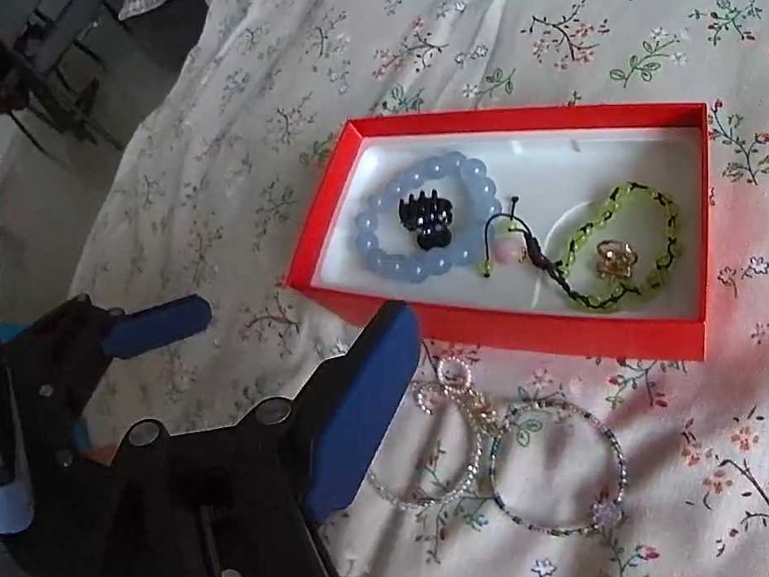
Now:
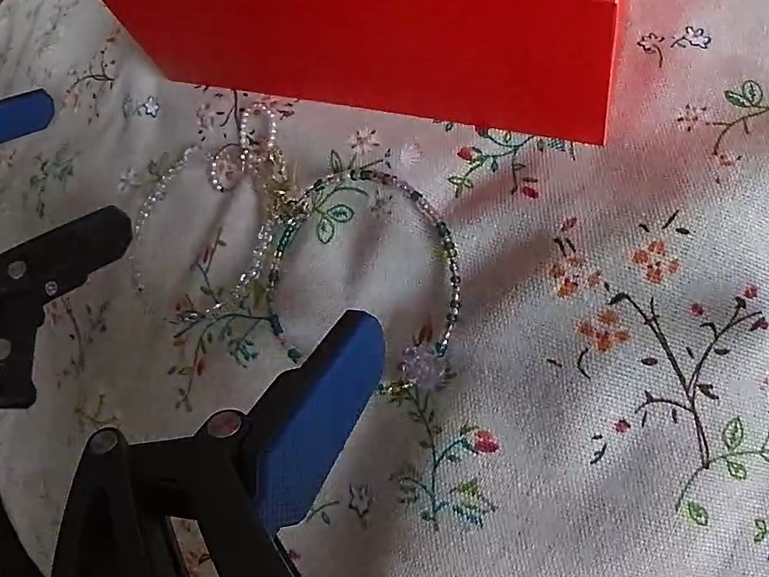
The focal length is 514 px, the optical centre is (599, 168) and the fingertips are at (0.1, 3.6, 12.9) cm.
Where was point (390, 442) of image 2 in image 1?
[588, 561]
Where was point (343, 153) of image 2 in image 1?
[528, 389]
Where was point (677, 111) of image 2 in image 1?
[751, 329]
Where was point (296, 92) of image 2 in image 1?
[476, 342]
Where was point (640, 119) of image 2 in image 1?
[727, 339]
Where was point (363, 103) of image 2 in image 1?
[531, 349]
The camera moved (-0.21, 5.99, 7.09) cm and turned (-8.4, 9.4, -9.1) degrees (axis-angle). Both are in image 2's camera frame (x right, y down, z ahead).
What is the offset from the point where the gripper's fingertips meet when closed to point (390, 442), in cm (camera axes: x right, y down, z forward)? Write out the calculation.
In image 1: (588, 561)
Lens distortion: too large to triangulate
Depth by eye ≈ 10.8 cm
Right of the camera ≈ -5.2 cm
Down from the camera ≈ 6.9 cm
From the fingertips = (right, down, depth) - fingertips = (-5.2, 6.9, 10.8) - (0.1, 3.6, 12.9) = (-5.3, 3.3, -2.1) cm
Would closing now pinch that exact spot? no
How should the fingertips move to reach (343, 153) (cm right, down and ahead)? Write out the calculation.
In image 1: (528, 389)
Lens distortion: too large to triangulate
Depth by eye ≈ 13.9 cm
Right of the camera ≈ -7.6 cm
Down from the camera ≈ -0.4 cm
From the fingertips = (right, down, depth) - fingertips = (-7.6, -0.4, 13.9) - (0.1, 3.6, 12.9) = (-7.7, -4.0, 1.0) cm
Would closing now pinch that exact spot? no
